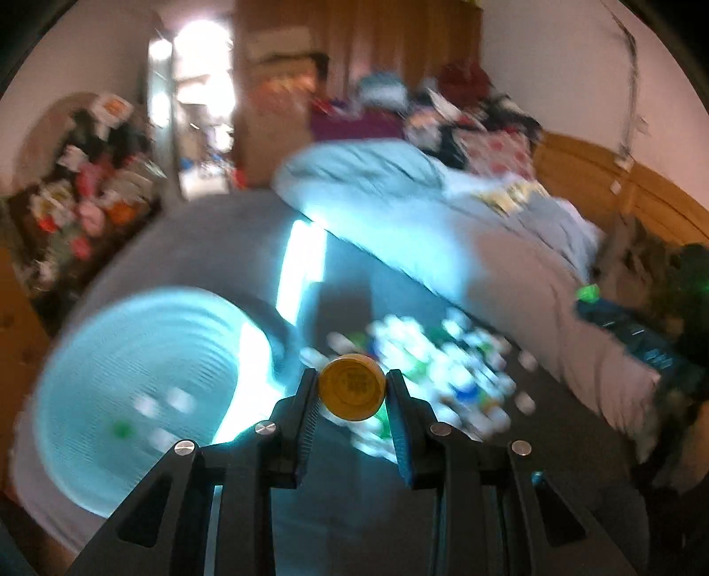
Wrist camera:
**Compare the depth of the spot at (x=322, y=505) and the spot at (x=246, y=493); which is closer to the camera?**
the spot at (x=246, y=493)

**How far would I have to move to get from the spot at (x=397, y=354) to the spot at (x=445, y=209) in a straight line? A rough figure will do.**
678 mm

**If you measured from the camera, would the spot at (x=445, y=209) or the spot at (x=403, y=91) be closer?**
the spot at (x=445, y=209)

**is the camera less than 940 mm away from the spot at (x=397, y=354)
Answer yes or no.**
yes

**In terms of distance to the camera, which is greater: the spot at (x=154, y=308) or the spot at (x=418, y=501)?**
the spot at (x=154, y=308)

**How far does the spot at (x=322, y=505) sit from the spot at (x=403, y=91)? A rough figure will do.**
1894 mm

